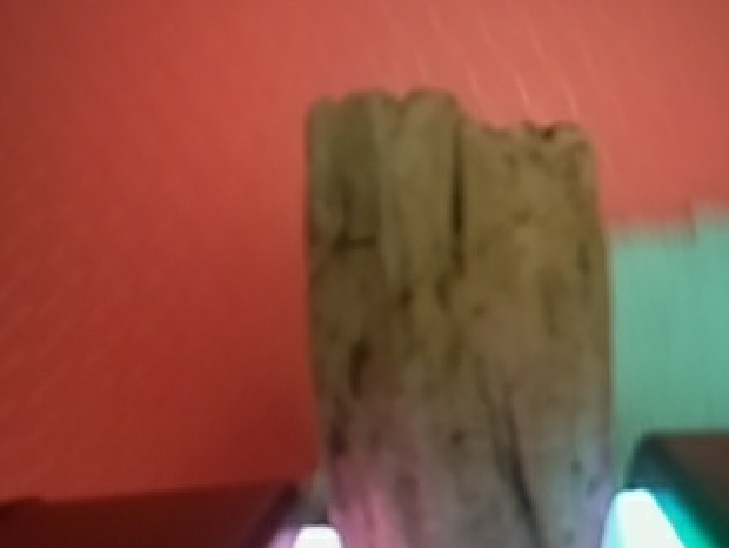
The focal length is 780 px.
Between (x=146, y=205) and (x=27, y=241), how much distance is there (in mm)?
29

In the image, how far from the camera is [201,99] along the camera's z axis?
17.7 cm

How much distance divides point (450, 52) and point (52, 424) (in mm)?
126

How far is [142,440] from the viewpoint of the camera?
0.188 m

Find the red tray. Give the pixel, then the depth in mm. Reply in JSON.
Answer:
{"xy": [118, 163], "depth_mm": 181}

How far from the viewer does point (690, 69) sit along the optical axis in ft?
0.548

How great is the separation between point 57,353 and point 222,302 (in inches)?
1.62

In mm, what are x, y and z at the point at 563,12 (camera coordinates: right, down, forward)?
(44, -58, 168)

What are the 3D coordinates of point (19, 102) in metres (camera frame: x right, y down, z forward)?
(-0.077, -0.038, 0.181)

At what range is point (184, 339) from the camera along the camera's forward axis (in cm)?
18.5

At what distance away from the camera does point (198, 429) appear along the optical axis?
0.611 feet

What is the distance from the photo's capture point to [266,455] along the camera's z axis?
18.5 centimetres

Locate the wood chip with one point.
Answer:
(459, 330)

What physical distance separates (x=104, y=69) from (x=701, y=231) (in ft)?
0.457

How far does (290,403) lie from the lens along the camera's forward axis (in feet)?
0.601

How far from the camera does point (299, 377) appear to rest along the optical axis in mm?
182
